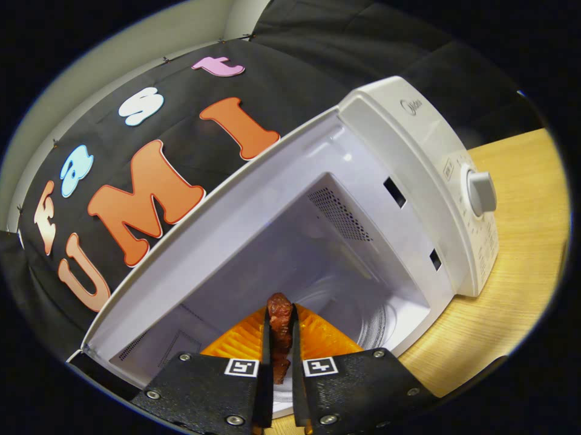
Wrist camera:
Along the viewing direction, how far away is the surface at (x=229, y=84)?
55.3 cm
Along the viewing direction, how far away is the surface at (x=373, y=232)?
11.3 cm
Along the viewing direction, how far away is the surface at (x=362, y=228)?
11.9 cm
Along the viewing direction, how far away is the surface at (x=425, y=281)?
11.4 cm
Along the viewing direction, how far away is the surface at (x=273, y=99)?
58.9 cm
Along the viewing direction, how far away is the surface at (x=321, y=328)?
9.9 cm
